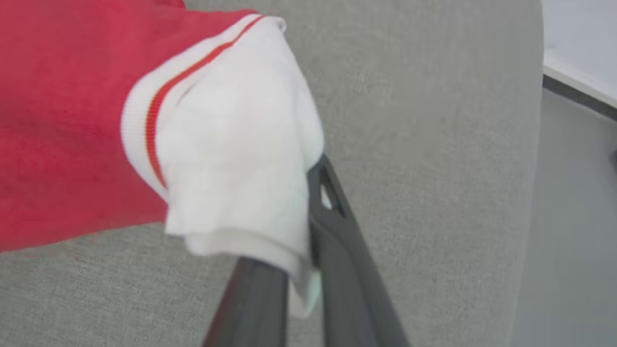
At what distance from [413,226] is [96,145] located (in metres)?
0.210

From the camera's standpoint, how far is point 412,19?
0.280m

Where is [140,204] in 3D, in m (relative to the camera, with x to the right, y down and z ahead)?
(-0.096, 0.018, 0.201)

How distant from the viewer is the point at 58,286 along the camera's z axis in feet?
0.646

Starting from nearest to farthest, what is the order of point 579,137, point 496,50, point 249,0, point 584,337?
point 249,0, point 496,50, point 584,337, point 579,137

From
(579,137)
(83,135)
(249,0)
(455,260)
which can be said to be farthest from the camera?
(579,137)

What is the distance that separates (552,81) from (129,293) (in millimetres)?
885

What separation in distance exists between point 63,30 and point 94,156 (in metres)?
0.068

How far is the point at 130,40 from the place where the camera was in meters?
0.180

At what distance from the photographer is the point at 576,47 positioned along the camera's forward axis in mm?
640

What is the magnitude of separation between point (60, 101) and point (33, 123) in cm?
2.0

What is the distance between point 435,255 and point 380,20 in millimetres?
183

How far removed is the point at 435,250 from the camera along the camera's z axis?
263 mm

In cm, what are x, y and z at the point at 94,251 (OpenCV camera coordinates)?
(-12.3, 4.5, 20.2)

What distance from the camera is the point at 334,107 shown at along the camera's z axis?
0.249 meters

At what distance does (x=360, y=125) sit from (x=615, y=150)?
0.882 meters

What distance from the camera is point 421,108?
0.272 m

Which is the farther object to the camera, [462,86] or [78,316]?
[462,86]

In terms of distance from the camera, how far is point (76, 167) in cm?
18.7

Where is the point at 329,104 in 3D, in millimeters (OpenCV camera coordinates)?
(15, -50, 248)

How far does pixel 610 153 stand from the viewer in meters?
0.812

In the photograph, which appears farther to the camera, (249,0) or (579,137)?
(579,137)

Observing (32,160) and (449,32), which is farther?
(449,32)
